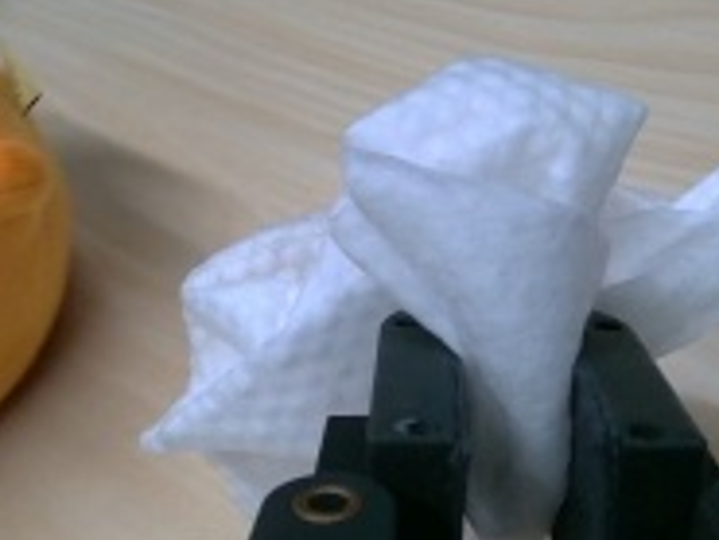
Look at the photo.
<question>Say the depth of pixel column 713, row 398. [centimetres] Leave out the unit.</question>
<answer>16.5</answer>
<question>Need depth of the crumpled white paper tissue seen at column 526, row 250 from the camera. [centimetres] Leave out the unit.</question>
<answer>8.6</answer>
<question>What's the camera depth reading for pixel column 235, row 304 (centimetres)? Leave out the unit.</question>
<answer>10.4</answer>
